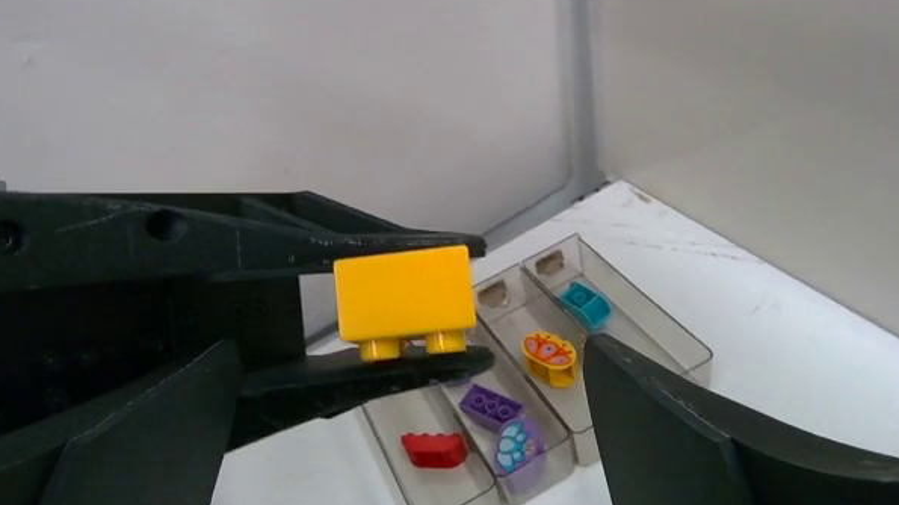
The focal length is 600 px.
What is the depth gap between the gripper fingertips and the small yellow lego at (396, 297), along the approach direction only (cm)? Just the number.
0.9

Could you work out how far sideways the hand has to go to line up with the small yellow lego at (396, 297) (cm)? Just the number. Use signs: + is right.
-0.3

